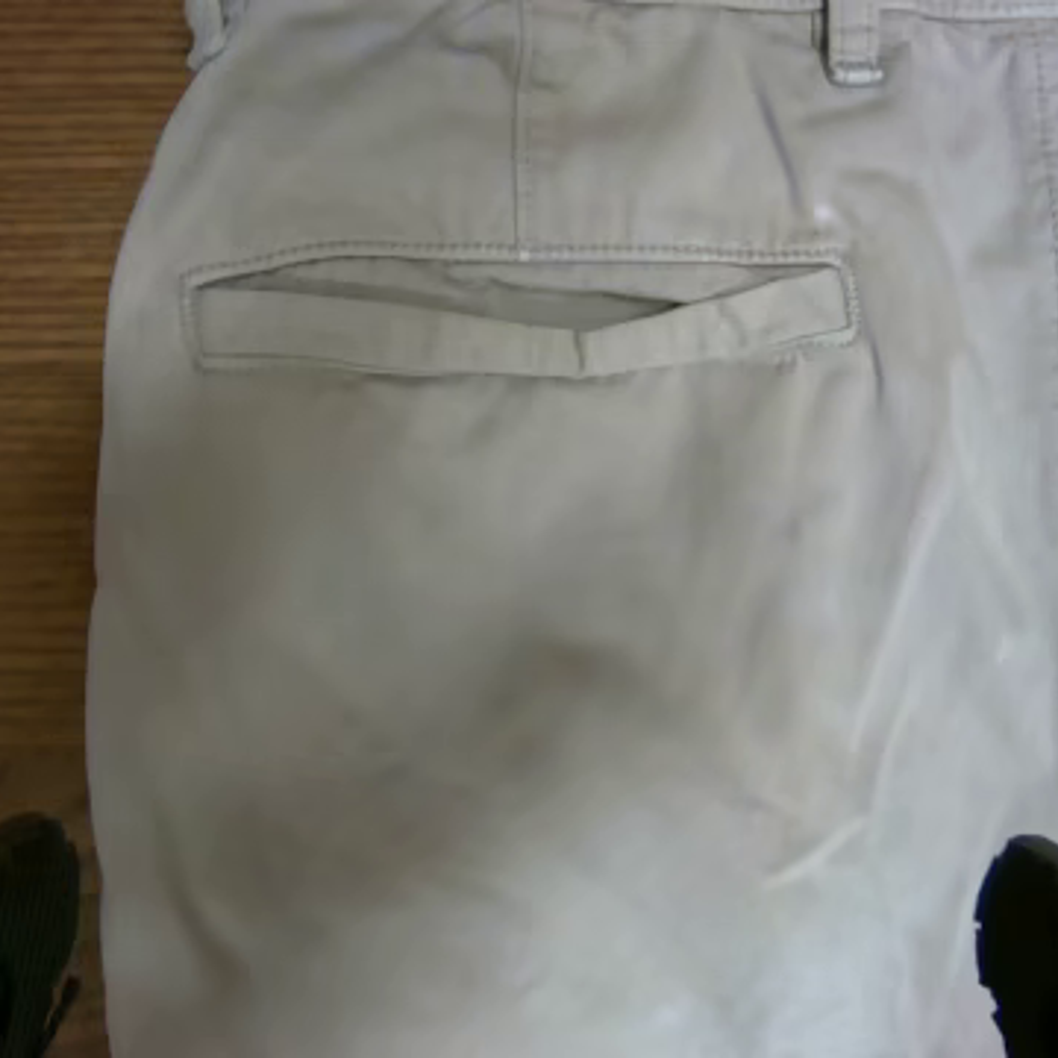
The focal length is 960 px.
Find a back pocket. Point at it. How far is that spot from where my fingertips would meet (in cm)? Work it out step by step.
Where the fingertips would meet: at (527, 871), depth ≈ 9.5 cm
Back pocket: at (456, 310), depth ≈ 22.4 cm
Ahead = object depth - fingertip depth = 22.4 - 9.5 = 12.9 cm
Right of the fingertips ≈ -1.8 cm
Down from the fingertips ≈ -8.6 cm
Straight-line distance = sqrt(ahead^2 + right^2 + down^2) = sqrt(12.9^2 + (-1.8)^2 + (-8.6)^2) = 15.6 cm
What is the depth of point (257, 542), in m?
0.224
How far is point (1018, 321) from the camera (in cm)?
23.7
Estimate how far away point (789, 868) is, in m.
0.249
